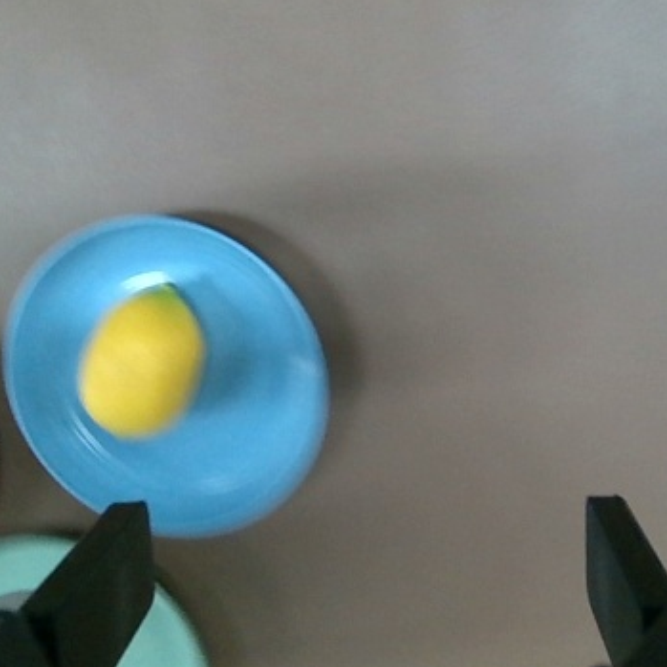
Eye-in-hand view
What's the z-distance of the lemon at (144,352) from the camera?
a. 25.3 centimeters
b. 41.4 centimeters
b
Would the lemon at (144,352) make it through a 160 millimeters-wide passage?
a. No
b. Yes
b
